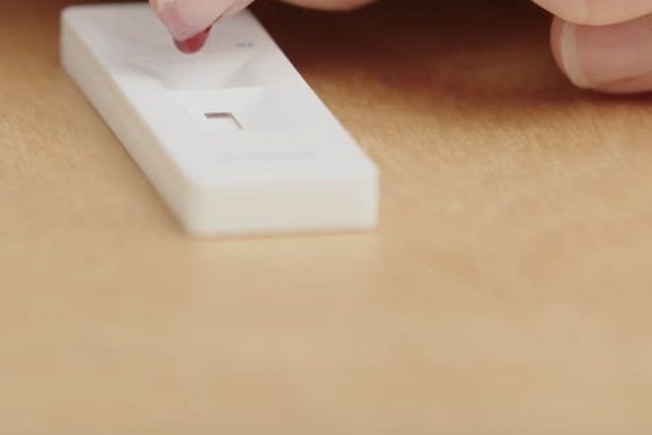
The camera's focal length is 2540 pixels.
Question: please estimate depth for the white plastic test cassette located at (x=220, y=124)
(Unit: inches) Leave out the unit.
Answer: 11.0

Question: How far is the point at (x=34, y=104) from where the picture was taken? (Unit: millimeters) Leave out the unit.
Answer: 298

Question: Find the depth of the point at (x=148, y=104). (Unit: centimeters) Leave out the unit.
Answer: 28.2

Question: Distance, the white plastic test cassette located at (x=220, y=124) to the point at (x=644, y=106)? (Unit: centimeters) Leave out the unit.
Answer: 5.6

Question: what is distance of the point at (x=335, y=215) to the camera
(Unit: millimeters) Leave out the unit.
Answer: 263

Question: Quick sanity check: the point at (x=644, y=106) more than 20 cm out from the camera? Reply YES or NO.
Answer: YES

